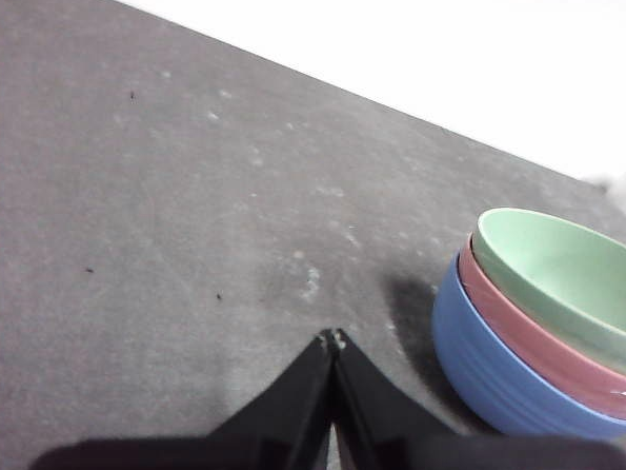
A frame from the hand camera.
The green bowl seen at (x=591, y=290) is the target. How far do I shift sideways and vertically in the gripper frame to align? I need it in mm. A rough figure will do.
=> 191 millimeters right / 81 millimeters down.
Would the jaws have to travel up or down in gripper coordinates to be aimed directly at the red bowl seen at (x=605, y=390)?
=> Down.
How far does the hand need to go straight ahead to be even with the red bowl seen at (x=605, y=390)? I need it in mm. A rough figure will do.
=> 87 millimeters.
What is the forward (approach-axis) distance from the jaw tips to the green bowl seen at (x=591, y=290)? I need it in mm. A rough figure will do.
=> 206 millimeters.
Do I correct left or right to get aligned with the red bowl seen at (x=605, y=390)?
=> Right.
